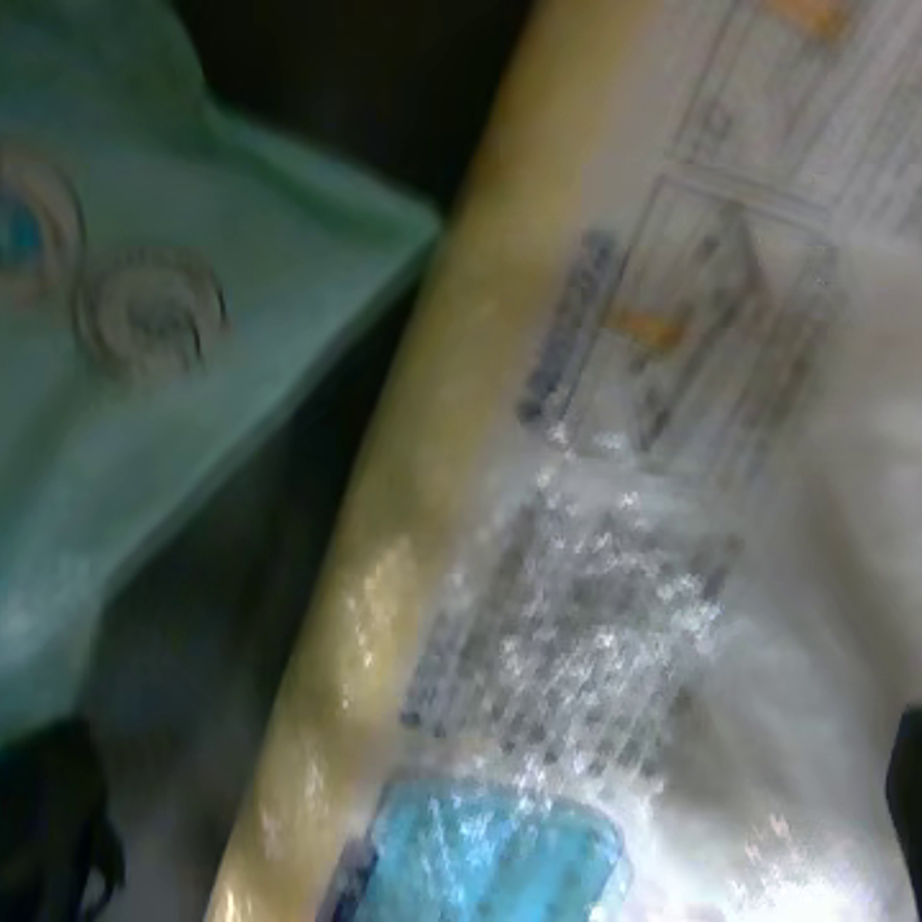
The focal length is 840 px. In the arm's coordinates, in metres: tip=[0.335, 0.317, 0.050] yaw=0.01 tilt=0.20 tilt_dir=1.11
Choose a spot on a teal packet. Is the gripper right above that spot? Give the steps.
Teal packet: at (34, 277)
Going straight down, the gripper lands at: (488, 715)
Offset right in the image ≈ -0.047 m
Offset up in the image ≈ 0.053 m
Image right, in the arm's axes = (cos(yaw), sin(yaw)) = (cos(0.01), sin(0.01)) = (1.000, 0.010)
Image up, in the arm's axes = (-sin(yaw), cos(yaw)) = (-0.010, 1.000)
Move = offset right * image right + offset up * image up = -0.047 * (1.000, 0.010) + 0.053 * (-0.010, 1.000) = (-0.048, 0.053) m
Target = tip + move = (0.335, 0.317) + (-0.048, 0.053) = (0.287, 0.370) m
Distance to move = sqrt((-0.048)^2 + 0.053^2) = 0.072 m
Lined up (within 0.02 m)? 0.072 >= 0.02, so no
